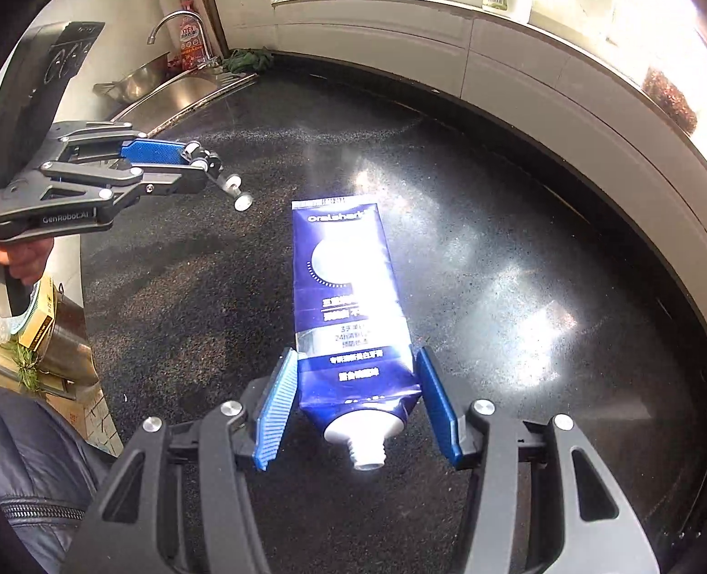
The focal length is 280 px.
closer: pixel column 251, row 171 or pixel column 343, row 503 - pixel column 343, row 503
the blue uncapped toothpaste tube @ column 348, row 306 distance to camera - 127 mm
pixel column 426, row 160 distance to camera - 280 mm
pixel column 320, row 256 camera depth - 143 mm
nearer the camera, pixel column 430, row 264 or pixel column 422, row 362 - pixel column 422, row 362
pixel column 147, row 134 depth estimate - 376 mm
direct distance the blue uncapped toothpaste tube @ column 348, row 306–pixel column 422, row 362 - 42 mm
